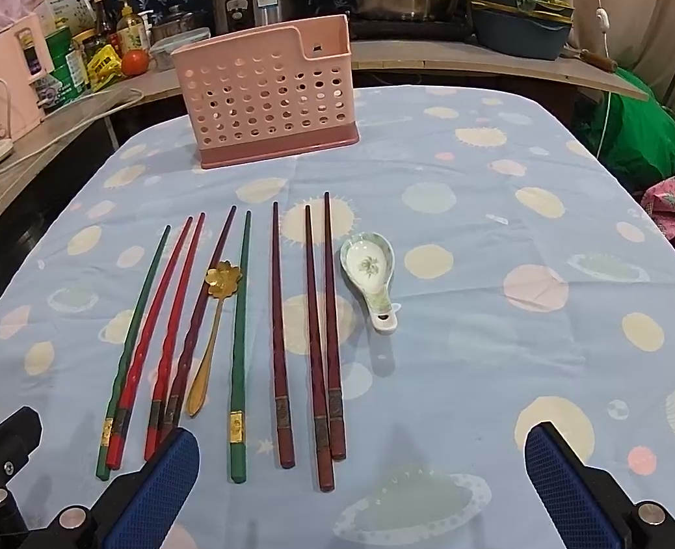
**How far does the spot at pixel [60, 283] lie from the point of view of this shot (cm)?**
32.5 centimetres from the camera.

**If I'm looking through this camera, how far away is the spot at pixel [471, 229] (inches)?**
Maybe 12.0 inches.

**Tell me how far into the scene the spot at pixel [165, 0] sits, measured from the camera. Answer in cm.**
101.3 centimetres, roughly.

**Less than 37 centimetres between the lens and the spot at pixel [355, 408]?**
yes

